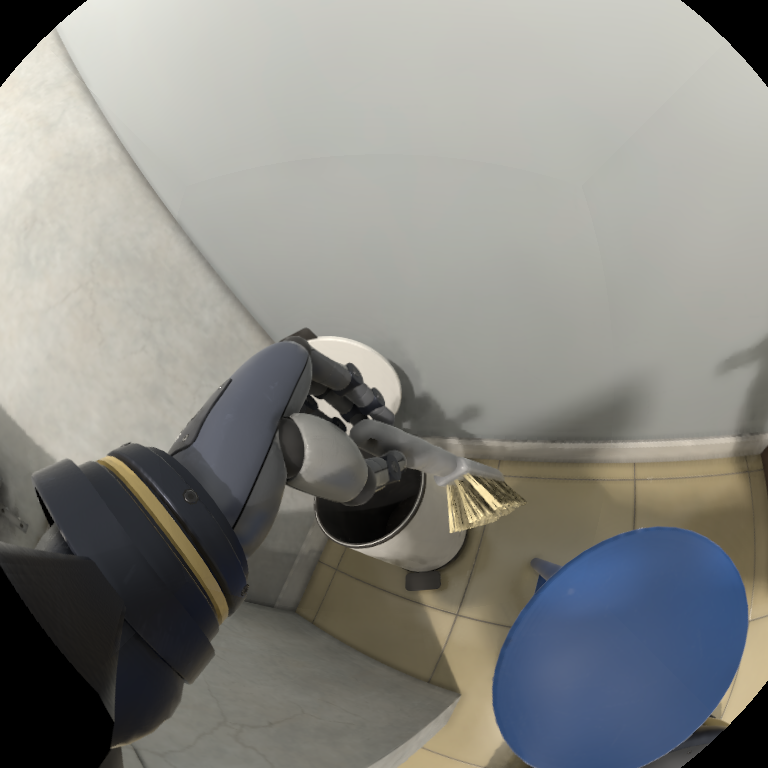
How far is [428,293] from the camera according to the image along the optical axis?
1.521 feet

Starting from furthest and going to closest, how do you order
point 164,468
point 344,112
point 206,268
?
1. point 206,268
2. point 344,112
3. point 164,468

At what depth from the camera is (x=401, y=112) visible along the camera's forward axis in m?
0.24

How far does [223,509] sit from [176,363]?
629 millimetres

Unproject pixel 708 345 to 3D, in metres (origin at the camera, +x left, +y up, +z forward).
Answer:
(-0.551, 0.065, 0.271)

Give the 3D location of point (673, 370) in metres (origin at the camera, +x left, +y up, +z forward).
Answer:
(-0.526, 0.025, 0.345)

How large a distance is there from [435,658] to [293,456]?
2.526 feet

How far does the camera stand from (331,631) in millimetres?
633

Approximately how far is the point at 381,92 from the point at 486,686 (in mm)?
1080

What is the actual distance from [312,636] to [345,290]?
2.802 feet

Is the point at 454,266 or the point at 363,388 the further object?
the point at 454,266

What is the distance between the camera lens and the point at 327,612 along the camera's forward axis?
68.3 centimetres

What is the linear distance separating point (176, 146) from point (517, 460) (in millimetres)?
1126

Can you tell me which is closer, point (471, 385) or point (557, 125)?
point (557, 125)

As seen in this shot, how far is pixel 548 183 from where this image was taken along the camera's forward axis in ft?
0.83

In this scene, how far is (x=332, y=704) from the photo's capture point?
25.6 centimetres

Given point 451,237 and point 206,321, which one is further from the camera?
point 206,321

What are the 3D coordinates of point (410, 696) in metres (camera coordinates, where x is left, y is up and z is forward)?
(-0.054, -0.636, 0.348)

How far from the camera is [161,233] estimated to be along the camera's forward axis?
47.0 cm

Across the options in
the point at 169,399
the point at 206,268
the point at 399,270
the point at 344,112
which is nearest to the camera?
the point at 344,112

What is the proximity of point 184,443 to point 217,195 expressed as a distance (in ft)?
1.89

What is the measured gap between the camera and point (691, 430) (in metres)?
0.41

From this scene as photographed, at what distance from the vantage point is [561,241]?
304 mm
